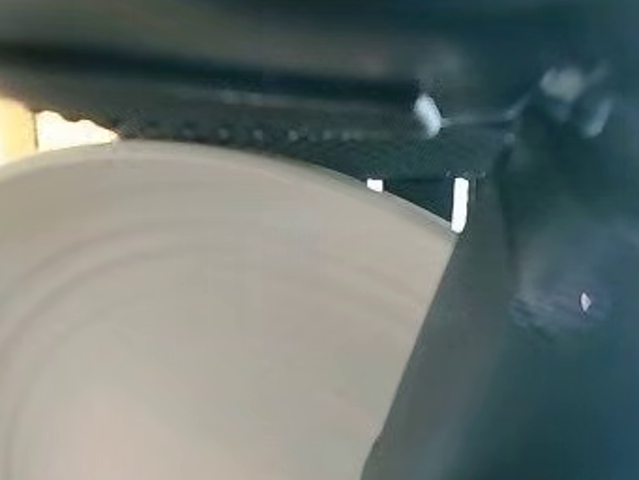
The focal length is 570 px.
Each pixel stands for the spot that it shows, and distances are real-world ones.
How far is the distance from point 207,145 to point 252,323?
58 millimetres

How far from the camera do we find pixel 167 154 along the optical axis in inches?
3.14

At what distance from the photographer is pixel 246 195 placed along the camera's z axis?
0.288 ft

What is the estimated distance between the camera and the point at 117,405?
0.15 metres

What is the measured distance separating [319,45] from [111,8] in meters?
0.02

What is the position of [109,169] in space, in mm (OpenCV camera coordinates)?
(-31, -10, 95)

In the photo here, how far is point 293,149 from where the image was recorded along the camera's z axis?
0.07m

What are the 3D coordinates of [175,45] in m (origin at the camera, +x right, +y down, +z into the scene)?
(-0.013, -0.017, 0.058)

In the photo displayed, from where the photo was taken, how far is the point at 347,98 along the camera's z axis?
2.26 inches

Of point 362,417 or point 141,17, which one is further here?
point 362,417

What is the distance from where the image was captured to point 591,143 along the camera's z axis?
54 mm

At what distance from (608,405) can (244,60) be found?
0.157 ft

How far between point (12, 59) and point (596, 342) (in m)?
0.06

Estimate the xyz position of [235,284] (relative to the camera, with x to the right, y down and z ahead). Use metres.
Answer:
(-0.017, 0.010, 0.120)

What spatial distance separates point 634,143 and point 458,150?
0.02m

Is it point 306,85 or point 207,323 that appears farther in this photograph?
point 207,323

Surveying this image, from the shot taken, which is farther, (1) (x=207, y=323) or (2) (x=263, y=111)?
(1) (x=207, y=323)

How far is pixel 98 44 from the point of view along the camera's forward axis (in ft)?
0.19

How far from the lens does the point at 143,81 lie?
0.198 ft

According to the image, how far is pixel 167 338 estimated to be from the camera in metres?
0.14

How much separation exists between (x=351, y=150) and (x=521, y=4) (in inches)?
0.97
